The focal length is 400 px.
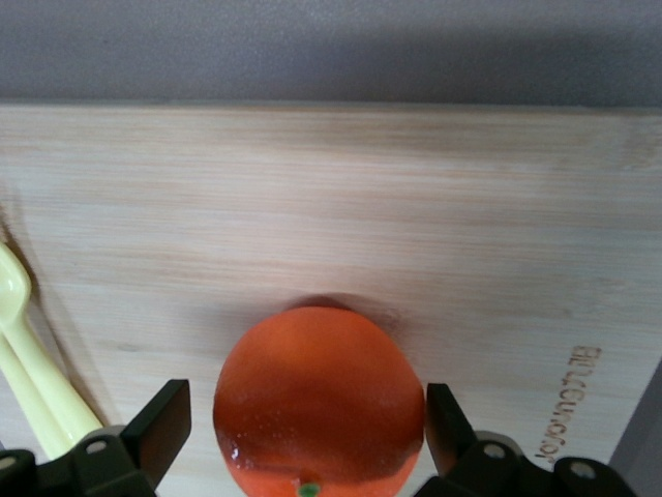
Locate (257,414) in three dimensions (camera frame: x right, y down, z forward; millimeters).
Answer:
(-24, 49, 122)

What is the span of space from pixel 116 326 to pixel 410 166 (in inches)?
5.78

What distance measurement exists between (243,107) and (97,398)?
6.79 inches

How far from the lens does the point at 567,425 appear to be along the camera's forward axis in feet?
0.566

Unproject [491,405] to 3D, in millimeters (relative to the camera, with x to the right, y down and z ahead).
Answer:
(68, 66, 173)

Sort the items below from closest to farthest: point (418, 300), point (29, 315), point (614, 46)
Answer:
point (614, 46), point (418, 300), point (29, 315)

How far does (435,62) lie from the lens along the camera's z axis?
125mm

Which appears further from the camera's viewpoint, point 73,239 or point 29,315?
point 29,315

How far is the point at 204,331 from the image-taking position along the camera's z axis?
0.175 metres

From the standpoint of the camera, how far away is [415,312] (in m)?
0.155

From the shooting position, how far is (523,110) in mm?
121

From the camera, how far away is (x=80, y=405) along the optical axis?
0.664ft

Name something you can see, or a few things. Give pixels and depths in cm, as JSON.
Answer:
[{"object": "orange", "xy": [319, 400], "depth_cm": 12.1}, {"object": "yellow fork", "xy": [27, 353], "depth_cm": 18.3}]

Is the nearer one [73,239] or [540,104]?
[540,104]

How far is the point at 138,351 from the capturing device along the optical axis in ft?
0.611

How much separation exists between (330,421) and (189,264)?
3.25 inches

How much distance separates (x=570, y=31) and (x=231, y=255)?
5.23 inches

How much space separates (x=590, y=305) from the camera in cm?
14.4
